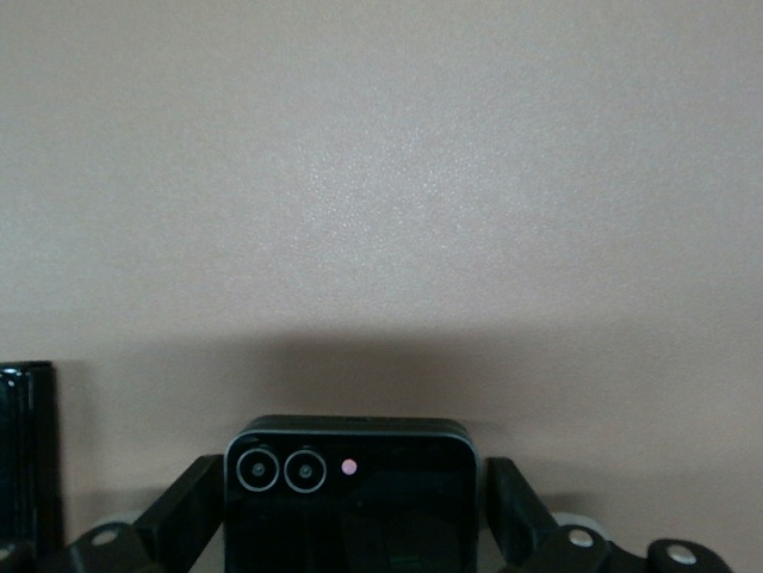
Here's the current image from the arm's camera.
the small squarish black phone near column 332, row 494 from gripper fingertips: 38 mm
